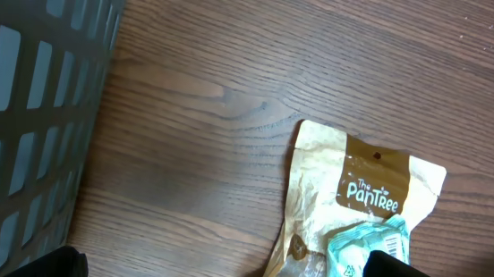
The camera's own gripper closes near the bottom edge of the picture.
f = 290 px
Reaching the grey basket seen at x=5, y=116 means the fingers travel 8.1 cm to the left, 4.0 cm up and 3.4 cm forward.
